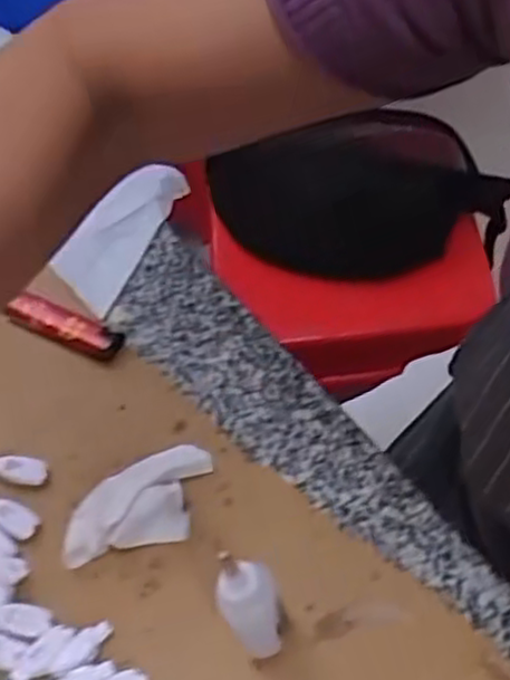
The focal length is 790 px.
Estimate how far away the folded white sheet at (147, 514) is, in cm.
38.0
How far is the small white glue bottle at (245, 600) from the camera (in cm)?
32.3
